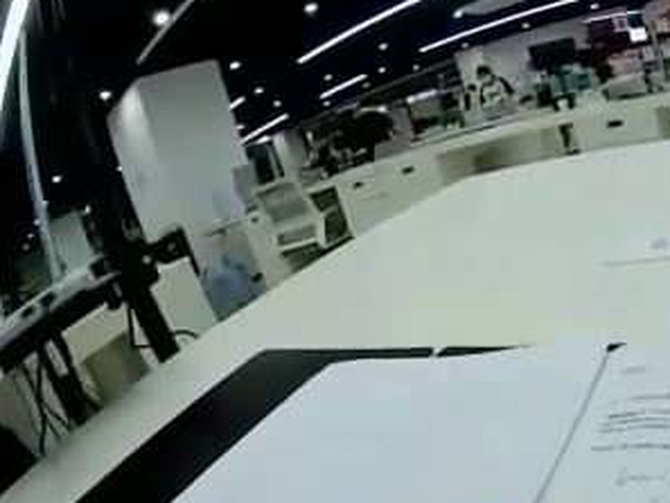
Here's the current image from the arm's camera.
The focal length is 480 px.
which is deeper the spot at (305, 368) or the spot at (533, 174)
spot at (533, 174)
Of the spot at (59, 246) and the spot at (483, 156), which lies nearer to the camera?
spot at (483, 156)
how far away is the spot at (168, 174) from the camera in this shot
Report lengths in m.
4.51
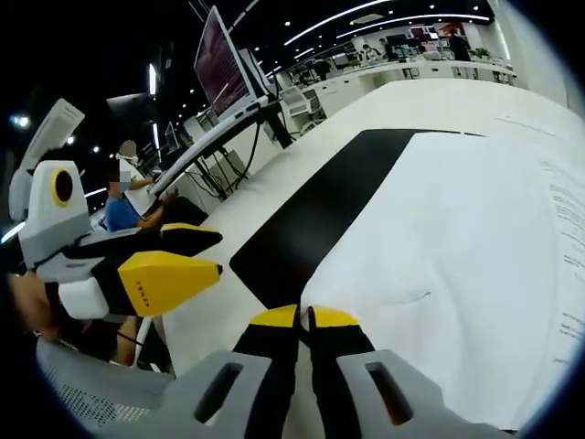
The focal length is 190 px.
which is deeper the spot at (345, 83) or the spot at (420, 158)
spot at (345, 83)
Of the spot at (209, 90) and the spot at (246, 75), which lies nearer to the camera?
spot at (246, 75)
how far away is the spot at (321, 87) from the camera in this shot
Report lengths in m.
2.21
